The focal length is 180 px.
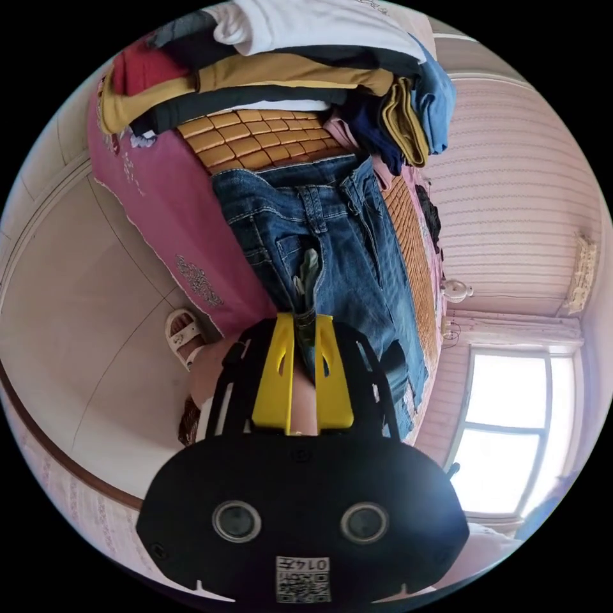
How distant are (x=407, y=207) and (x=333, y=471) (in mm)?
970

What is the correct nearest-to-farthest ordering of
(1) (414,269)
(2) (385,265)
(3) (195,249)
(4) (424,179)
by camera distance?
(3) (195,249) < (2) (385,265) < (1) (414,269) < (4) (424,179)

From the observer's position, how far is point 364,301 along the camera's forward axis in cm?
29.5

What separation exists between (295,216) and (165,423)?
2.866ft

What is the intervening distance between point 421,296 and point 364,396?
95.7 centimetres

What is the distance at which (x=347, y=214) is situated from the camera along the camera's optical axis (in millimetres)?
266

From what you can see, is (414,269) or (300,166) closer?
(300,166)

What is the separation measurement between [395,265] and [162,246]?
585mm

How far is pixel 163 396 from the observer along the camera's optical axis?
1.747ft

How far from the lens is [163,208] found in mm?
163

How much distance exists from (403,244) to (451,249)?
6.868ft

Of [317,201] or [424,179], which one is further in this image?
[424,179]

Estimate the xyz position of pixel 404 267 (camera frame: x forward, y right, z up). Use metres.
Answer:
(0.551, 0.327, 0.155)

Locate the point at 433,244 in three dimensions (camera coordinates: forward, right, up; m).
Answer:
(1.323, 1.131, 0.617)

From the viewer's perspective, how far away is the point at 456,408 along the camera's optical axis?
1672 millimetres

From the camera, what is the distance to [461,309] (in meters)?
2.32

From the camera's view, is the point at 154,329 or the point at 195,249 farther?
the point at 154,329

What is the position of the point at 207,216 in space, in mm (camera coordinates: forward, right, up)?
(169, -115, 111)

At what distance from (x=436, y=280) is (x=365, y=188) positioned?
55.19 inches

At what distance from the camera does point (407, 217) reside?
0.67 m

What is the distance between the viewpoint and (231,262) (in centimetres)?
20.2

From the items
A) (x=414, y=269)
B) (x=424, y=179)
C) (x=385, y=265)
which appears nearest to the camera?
(x=385, y=265)

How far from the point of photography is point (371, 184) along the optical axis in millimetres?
343
